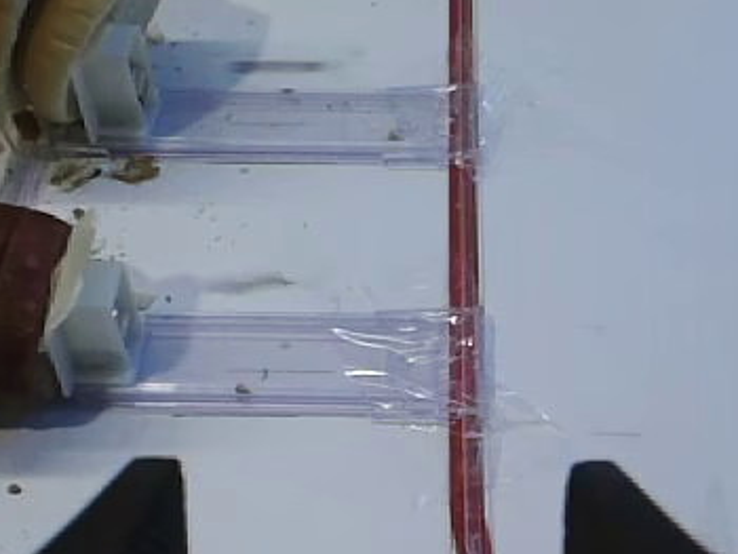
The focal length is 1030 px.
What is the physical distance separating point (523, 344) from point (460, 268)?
0.115 feet

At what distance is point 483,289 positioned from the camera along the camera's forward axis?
1.073 feet

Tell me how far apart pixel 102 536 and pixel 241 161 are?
0.903ft

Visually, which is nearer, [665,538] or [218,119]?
[665,538]

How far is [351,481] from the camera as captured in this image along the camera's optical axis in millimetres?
291

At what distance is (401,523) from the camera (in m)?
0.284

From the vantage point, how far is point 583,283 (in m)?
0.327

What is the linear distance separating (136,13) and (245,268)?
0.337 ft

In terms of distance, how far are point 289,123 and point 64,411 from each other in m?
0.132

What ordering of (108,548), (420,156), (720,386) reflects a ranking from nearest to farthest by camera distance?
(108,548), (720,386), (420,156)

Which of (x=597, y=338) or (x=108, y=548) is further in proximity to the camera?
(x=597, y=338)

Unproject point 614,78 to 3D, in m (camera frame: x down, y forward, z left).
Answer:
(-0.074, 0.380, -0.091)

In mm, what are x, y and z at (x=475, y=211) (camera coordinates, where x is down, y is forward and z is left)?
(-22, 346, -36)

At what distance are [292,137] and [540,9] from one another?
11.5cm

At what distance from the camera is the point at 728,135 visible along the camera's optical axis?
0.361 m

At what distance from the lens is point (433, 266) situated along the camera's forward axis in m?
0.335

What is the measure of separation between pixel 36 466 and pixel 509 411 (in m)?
0.137

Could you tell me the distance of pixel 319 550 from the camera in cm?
28.0

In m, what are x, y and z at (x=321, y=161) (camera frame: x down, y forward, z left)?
(-0.041, 0.364, 0.017)

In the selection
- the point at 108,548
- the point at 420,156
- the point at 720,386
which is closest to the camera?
the point at 108,548

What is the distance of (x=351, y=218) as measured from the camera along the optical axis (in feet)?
1.142

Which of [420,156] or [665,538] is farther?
[420,156]

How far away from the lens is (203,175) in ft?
1.183
